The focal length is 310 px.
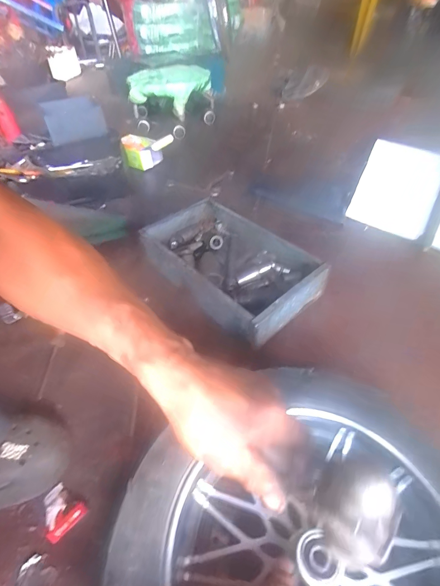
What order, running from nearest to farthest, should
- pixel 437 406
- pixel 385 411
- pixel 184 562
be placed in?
pixel 184 562, pixel 385 411, pixel 437 406

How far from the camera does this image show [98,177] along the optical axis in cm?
96.1

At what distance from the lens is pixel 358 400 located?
0.371m

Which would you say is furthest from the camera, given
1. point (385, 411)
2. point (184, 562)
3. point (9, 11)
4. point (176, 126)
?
point (9, 11)

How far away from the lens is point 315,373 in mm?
393

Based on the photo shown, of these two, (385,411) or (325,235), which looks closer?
(385,411)

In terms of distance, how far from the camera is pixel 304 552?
0.273 metres

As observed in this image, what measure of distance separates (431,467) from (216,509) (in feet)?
0.733

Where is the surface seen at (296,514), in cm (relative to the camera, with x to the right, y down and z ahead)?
(7.9, 22.9, 32.5)

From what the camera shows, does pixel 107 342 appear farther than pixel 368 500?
Yes

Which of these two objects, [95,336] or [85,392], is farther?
[85,392]

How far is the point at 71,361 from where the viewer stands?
549 millimetres

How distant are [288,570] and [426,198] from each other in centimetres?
85.2

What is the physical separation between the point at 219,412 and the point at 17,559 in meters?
0.357

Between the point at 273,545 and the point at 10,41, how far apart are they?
2.814 meters

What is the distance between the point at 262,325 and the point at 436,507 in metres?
0.280

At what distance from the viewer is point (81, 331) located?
25.7cm

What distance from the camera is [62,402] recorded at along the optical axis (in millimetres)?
537

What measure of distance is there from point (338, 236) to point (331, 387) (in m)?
0.520

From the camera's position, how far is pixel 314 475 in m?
0.195

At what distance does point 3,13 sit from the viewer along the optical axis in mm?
1976

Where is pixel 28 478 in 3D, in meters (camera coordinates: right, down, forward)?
(-0.234, 0.226, 0.383)

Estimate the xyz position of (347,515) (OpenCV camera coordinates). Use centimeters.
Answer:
(6.6, 11.6, 16.4)
